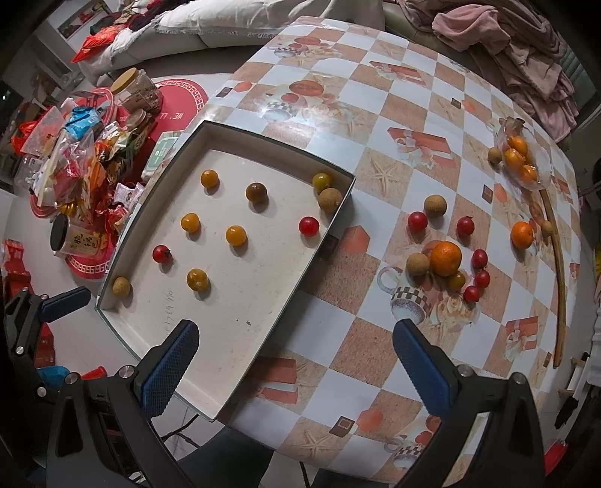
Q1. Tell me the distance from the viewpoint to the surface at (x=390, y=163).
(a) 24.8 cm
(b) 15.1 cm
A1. (a) 24.8 cm

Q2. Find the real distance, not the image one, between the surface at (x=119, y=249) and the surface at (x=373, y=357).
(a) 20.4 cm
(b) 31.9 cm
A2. (b) 31.9 cm

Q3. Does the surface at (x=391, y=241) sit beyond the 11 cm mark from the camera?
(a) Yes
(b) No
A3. (a) Yes

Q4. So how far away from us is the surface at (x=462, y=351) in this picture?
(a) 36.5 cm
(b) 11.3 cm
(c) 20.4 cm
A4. (c) 20.4 cm

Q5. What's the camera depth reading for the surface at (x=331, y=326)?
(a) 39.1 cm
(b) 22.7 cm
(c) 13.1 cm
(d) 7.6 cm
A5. (b) 22.7 cm

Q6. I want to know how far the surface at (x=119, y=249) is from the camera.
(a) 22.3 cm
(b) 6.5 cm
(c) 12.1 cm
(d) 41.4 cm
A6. (a) 22.3 cm

